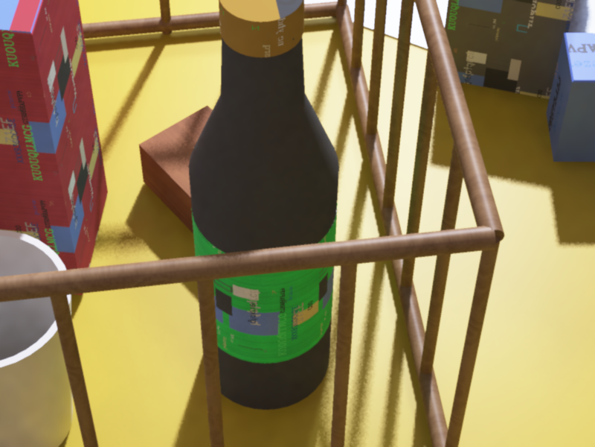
<question>How far from the camera would you say the bottle @ (x=266, y=203) is (metres)?</question>
<answer>~0.530m</answer>
<question>Distance from the spot at (x=168, y=145) to the spot at (x=34, y=384) (metres)?</question>
<answer>~0.177m</answer>
<question>Find the distance between the spot at (x=34, y=384) and the camera. [metres]</question>
<answer>~0.569m</answer>
